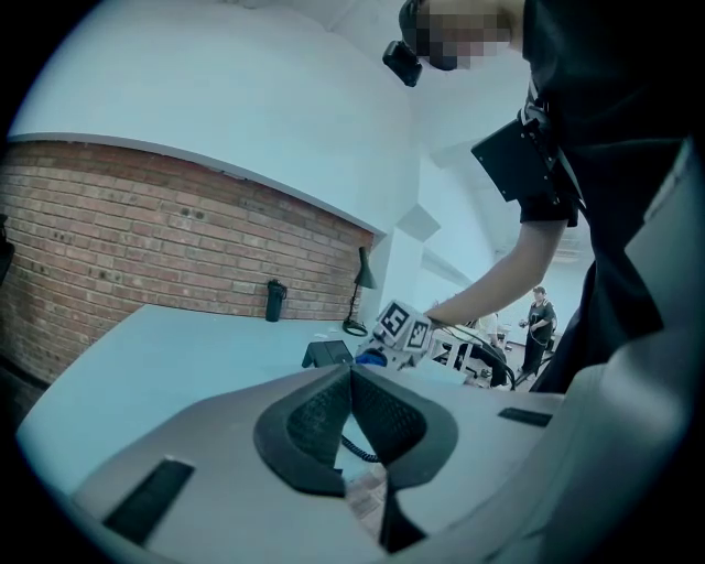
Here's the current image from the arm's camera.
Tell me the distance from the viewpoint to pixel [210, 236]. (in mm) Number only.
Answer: 611
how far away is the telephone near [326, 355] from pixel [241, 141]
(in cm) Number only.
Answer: 90.7
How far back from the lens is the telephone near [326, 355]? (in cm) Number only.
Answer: 42.7
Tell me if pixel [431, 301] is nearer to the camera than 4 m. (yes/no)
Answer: yes
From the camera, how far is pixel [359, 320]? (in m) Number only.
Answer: 1.176
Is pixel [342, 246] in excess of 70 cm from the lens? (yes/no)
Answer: yes
